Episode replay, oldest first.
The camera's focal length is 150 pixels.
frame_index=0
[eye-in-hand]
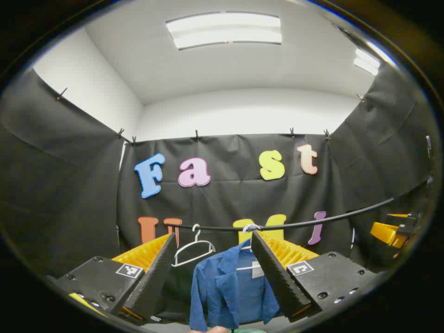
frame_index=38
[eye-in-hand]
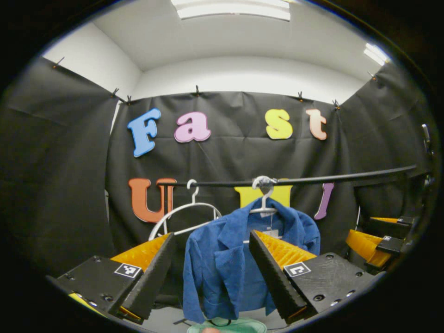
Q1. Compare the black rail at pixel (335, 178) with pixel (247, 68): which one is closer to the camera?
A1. black rail at pixel (335, 178)

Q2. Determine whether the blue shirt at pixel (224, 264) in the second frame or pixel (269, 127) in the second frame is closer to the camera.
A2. blue shirt at pixel (224, 264) in the second frame

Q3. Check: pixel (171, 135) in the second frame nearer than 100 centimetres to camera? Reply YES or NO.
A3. YES

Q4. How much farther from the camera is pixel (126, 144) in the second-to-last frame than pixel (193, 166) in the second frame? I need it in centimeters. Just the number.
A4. 25.6

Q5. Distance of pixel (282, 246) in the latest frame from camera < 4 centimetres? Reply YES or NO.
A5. NO

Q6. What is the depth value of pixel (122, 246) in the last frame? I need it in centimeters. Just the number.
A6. 62.6

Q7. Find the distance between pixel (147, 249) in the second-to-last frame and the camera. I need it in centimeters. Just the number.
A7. 9.4

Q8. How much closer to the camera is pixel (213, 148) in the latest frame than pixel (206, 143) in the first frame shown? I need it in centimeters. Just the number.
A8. 25.8

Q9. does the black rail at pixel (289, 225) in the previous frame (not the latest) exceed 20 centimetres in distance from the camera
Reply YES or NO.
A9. YES

